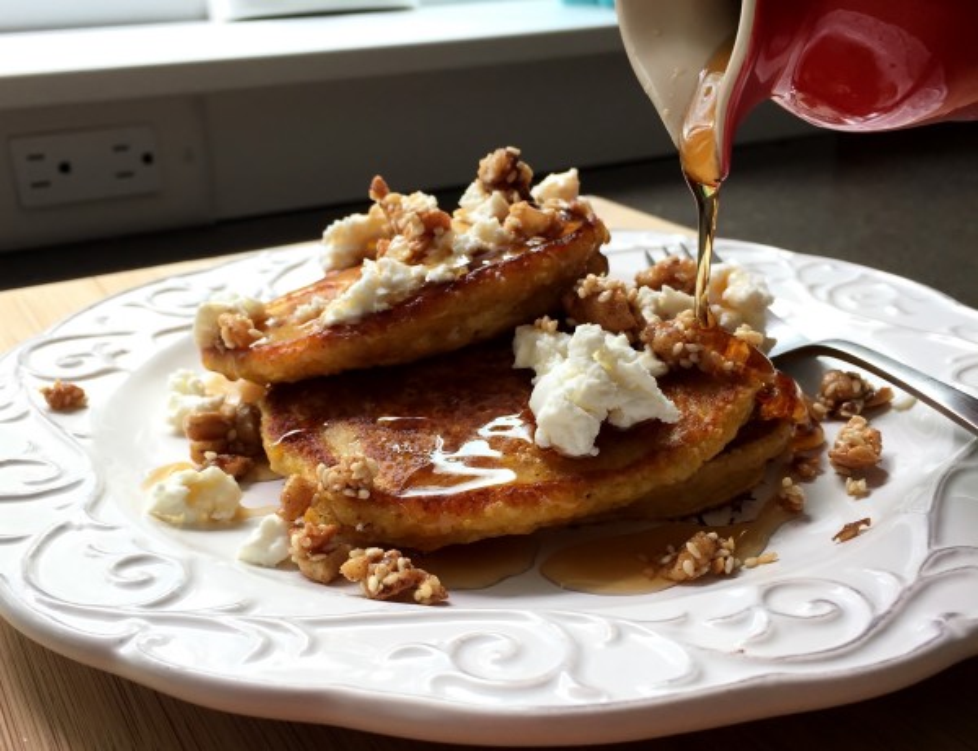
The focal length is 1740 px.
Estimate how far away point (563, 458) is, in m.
0.65
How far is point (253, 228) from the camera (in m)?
1.40
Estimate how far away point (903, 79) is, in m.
0.60
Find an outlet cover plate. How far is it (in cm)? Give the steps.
Position in the image: (85, 165)
Opposite edges: (13, 171), (158, 158)
Span in the image = √((158 - 13)² + (171 - 158)²) = 146 px
True span ≈ 11.0 cm
Depth = focal length × true span / span in the image = 1740 × 11.0 / 146 = 131.1 cm
